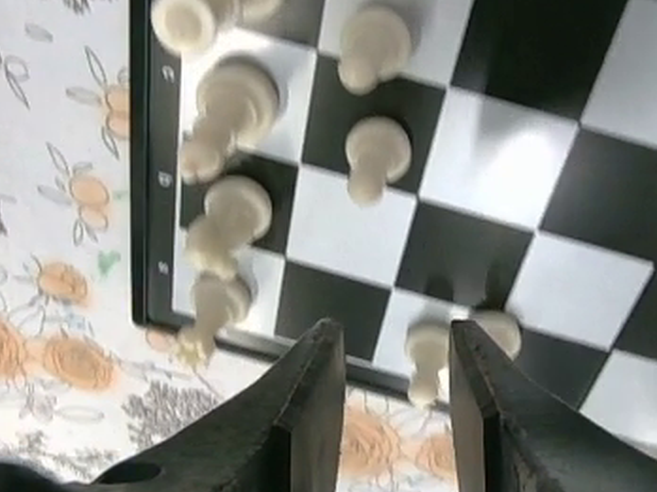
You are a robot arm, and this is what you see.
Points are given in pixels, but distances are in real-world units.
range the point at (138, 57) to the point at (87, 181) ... 62 millimetres
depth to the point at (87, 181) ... 236 millimetres
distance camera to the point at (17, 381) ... 306 millimetres
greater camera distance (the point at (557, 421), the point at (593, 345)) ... the point at (593, 345)
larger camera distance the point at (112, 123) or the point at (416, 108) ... the point at (112, 123)
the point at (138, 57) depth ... 187 millimetres
